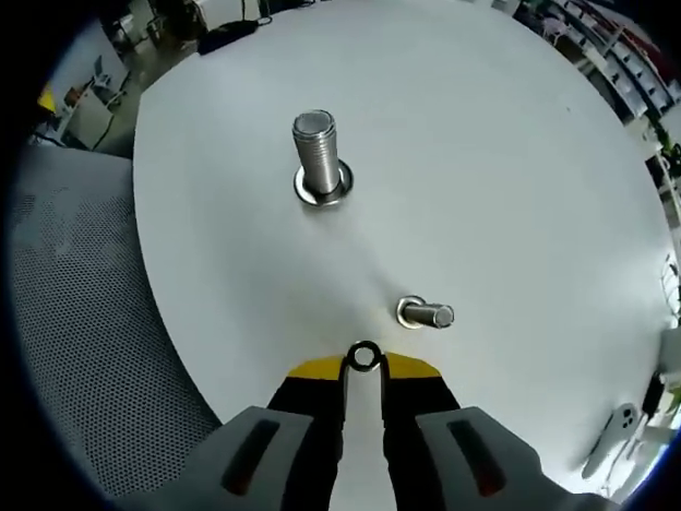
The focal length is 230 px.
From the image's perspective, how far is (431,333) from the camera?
5.18 inches

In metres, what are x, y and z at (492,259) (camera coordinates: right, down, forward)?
(0.108, 0.003, 0.139)

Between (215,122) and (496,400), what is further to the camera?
(215,122)

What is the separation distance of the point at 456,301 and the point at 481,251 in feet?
0.134

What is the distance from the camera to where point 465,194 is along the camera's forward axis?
0.149 m

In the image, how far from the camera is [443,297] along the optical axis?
0.445 feet

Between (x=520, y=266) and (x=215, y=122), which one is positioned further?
(x=215, y=122)

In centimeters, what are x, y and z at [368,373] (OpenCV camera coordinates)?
(1.6, 7.3, 12.8)

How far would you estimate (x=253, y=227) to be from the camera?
0.493 ft

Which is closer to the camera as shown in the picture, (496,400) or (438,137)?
(496,400)

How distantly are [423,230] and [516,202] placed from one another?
9.4cm

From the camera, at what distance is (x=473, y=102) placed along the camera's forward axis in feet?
0.561

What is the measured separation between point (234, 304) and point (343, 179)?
10.8 cm

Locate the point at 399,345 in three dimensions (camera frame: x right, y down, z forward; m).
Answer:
(0.036, 0.056, 0.131)

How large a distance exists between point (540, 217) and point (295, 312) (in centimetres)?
21.3

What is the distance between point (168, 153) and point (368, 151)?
8.04 inches

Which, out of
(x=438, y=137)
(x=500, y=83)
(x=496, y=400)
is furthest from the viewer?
(x=500, y=83)

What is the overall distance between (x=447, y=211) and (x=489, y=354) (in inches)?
4.19

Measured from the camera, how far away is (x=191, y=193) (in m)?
0.160

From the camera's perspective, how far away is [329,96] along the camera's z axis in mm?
174

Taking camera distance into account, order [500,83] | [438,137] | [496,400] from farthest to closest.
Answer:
[500,83] → [438,137] → [496,400]

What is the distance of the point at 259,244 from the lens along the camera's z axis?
0.485ft

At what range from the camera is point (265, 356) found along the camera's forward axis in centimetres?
13.3
